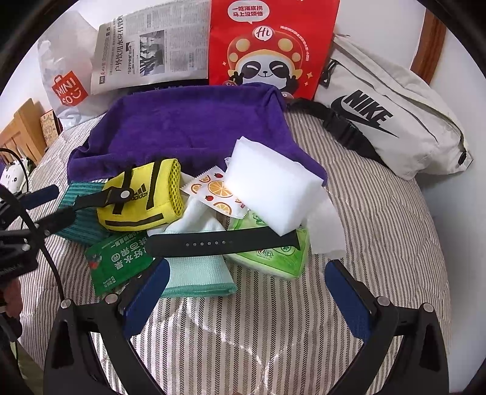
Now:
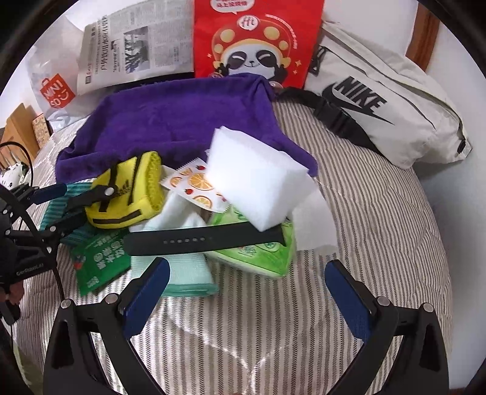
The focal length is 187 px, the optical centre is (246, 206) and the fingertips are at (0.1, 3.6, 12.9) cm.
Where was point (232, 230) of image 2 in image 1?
[252, 234]
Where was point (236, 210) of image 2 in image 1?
[255, 216]
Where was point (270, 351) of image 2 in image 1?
[283, 348]
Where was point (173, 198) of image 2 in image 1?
[193, 204]
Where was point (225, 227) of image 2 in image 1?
[245, 232]
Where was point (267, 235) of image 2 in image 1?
[285, 239]
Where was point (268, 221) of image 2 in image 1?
[288, 226]
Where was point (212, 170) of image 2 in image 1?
[232, 179]
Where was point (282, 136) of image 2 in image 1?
[295, 146]
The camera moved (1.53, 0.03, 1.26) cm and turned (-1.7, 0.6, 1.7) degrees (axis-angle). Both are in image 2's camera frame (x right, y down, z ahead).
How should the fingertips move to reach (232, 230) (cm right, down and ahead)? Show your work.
In image 1: (252, 234)
Lens distortion: small
Without the rotation = (252, 234) rotated by (1.7, -0.6, -1.7) degrees = (251, 228)
Parallax in x = 251 - 232 = 19 px
Pixels from centre = 251 - 246 = 5 px
Depth = (focal length * move right - pixels from centre * move ahead) / parallax = (187 * 1.53 - 5 * 1.26) / 19 = (286.11 - 6.3) / 19 = 279.81 / 19 = 14.7 cm
Right of the camera = (x - centre x) * depth / focal length = (232 - 246) * 14.7 / 187 = -1.1 cm
Down from the camera = (y - centre y) * depth / focal length = (230 - 206) * 14.7 / 187 = 1.9 cm
From the fingertips = (right, down, depth) - fingertips = (-1.1, 1.9, 14.7) - (0.1, 3.6, 12.9) = (-1.2, -1.7, 1.8) cm
Would the fingertips close on that exact spot? no
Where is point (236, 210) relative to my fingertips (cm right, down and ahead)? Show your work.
In image 1: (255, 216)
Lens distortion: small
Without the rotation = (255, 216) rotated by (1.7, -0.6, -1.7) degrees = (253, 210)
Parallax in x = 253 - 236 = 17 px
Pixels from centre = 253 - 246 = 7 px
Depth = (focal length * move right - pixels from centre * move ahead) / parallax = (187 * 1.53 - 7 * 1.26) / 17 = (286.11 - 8.82) / 17 = 277.29 / 17 = 16.3 cm
Right of the camera = (x - centre x) * depth / focal length = (236 - 246) * 16.3 / 187 = -0.9 cm
Down from the camera = (y - centre y) * depth / focal length = (210 - 206) * 16.3 / 187 = 0.3 cm
From the fingertips = (right, down, depth) - fingertips = (-0.9, 0.3, 16.3) - (0.1, 3.6, 12.9) = (-1.0, -3.3, 3.4) cm
Would the fingertips close on that exact spot? no
